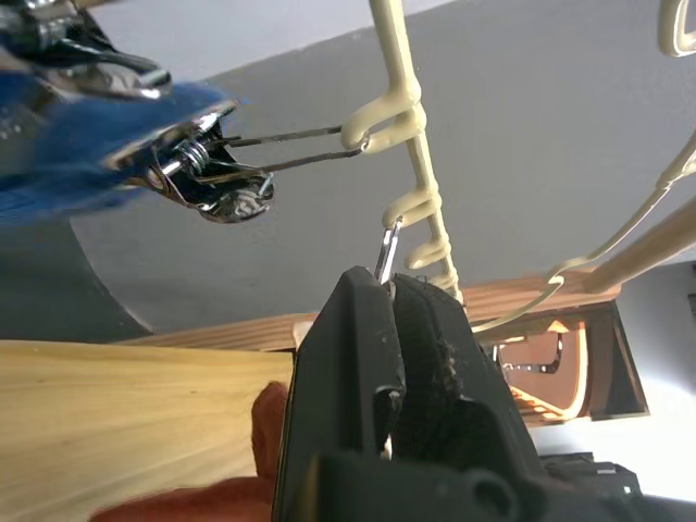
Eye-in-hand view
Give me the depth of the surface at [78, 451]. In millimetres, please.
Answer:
298 mm
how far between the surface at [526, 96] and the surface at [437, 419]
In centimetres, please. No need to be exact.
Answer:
69 cm
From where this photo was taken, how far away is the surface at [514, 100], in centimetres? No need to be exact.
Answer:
65 cm
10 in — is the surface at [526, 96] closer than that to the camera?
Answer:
No
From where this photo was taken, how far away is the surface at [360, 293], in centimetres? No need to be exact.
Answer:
8 cm
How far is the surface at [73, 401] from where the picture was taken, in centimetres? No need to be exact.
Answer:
31 cm
